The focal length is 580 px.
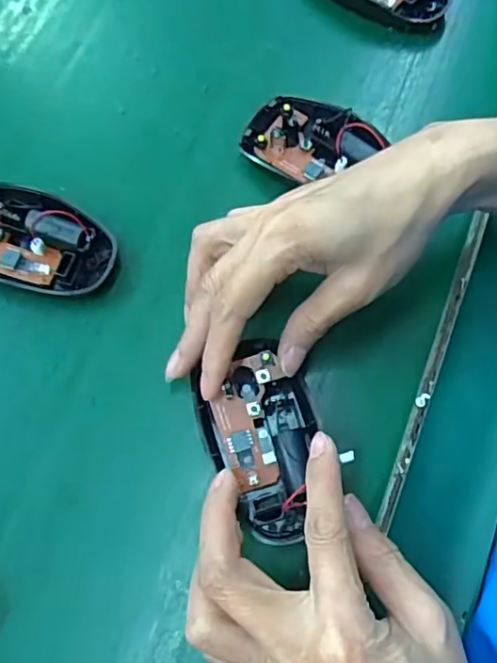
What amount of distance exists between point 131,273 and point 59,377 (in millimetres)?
73

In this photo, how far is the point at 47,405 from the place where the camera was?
12.49 inches

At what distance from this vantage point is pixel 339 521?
226 mm

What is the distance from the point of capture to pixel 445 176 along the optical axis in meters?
0.26

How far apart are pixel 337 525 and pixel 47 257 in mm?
223

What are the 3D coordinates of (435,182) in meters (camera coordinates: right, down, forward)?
(0.083, -0.065, 0.255)

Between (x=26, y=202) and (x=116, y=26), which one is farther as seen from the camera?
(x=116, y=26)

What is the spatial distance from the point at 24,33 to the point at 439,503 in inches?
15.86

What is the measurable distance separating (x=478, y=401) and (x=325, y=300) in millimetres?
101

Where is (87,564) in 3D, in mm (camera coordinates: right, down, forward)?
(-79, 115, 283)

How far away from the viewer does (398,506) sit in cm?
29.1

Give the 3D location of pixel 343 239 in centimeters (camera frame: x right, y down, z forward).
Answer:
(4.3, -4.0, 26.0)

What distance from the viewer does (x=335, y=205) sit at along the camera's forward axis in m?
0.26

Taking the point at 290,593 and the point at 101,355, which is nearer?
the point at 290,593

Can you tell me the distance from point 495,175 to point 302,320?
0.11 metres

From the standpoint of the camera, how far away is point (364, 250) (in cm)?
26.2

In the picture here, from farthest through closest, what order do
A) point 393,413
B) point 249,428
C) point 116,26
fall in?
point 116,26 > point 393,413 > point 249,428

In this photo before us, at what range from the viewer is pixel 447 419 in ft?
0.99

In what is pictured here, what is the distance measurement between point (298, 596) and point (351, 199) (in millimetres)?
170

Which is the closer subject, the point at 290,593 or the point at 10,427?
the point at 290,593

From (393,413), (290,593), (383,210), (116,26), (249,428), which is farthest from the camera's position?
(116,26)

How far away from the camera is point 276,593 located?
0.22 m

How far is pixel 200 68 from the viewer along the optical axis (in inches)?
15.75
